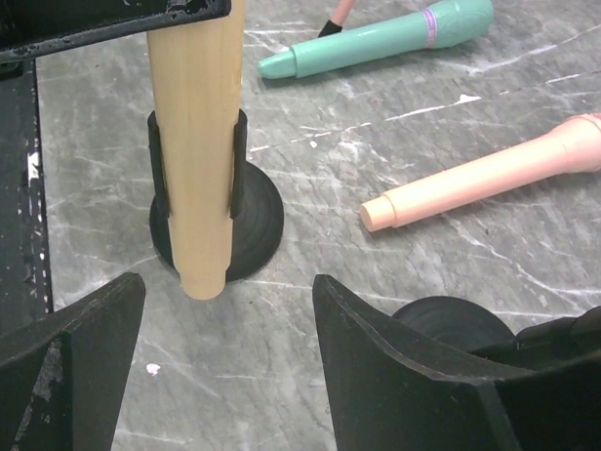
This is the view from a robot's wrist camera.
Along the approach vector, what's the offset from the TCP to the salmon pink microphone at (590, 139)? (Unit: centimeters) The salmon pink microphone at (590, 139) is 19.9 centimeters ahead.
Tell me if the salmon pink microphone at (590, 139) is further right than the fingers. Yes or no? yes
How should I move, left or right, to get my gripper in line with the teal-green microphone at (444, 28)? Right.
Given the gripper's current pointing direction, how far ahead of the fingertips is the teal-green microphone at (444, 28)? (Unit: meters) 0.334 meters along the approach axis.
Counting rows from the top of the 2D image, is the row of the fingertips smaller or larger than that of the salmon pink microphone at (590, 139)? The row number is larger for the fingertips.
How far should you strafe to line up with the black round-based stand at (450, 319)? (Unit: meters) It's 0.164 meters right.
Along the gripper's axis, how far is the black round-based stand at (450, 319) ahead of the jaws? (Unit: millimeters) About 74 millimeters, forward only.
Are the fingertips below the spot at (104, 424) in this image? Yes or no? No.
